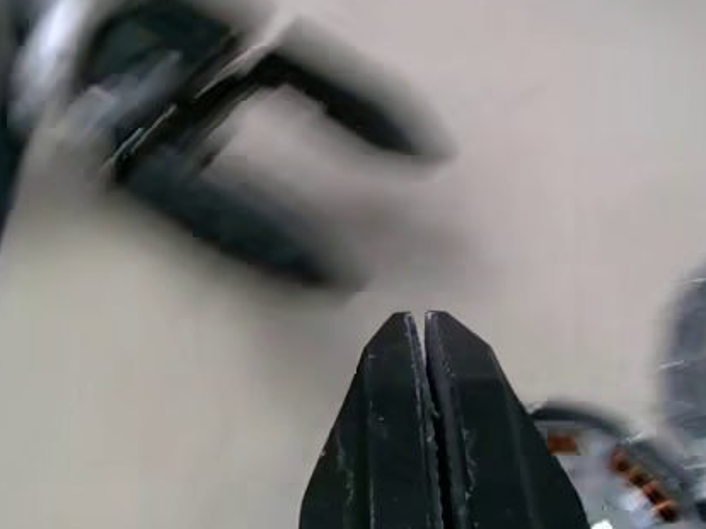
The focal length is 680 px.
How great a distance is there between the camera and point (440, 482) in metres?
0.072

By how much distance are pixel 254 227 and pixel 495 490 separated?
0.383ft

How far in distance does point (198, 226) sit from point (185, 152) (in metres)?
0.025

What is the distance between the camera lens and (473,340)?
3.44 inches

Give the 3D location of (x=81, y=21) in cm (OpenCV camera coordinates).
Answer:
(-7.4, -6.6, 18.0)

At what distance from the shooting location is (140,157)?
7.06 inches

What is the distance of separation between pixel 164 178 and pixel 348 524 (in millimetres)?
131

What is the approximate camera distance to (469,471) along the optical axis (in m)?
0.068

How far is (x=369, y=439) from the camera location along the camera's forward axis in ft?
0.230

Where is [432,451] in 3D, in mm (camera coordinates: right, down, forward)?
(8, 19, 71)

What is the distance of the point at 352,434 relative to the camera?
7.2 cm

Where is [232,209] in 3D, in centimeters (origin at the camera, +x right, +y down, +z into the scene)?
(-3.1, -1.4, 17.3)

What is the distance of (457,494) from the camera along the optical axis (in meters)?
0.066

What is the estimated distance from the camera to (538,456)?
7.0 centimetres

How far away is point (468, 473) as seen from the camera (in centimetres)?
6.8

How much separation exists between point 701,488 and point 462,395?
0.402 feet
